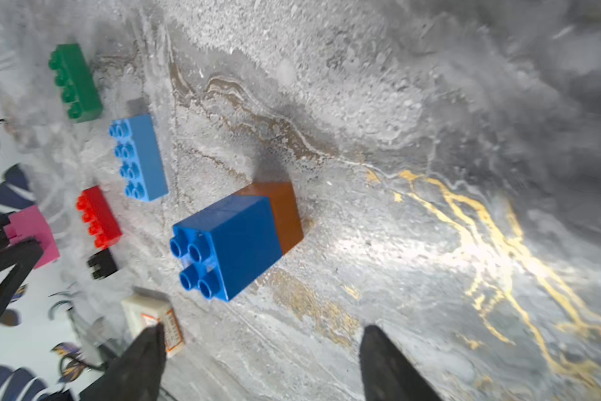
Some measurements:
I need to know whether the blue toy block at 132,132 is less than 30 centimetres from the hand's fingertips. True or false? True
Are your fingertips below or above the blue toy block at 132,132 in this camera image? Below
